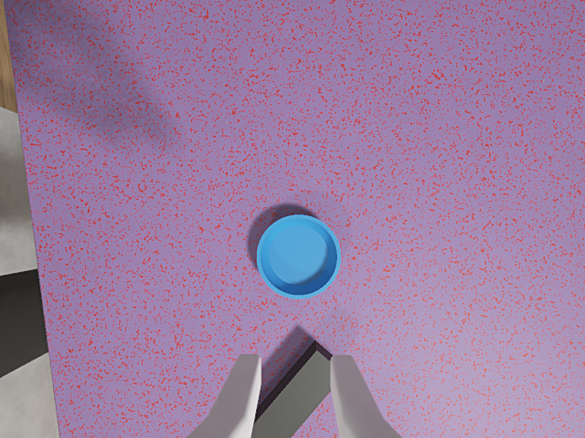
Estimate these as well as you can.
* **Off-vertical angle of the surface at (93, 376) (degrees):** 90
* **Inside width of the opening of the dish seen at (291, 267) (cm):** 4.7
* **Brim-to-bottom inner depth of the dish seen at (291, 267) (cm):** 1.0
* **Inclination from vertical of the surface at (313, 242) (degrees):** 90
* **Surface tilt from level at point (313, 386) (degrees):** 0
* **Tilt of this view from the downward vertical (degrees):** 0
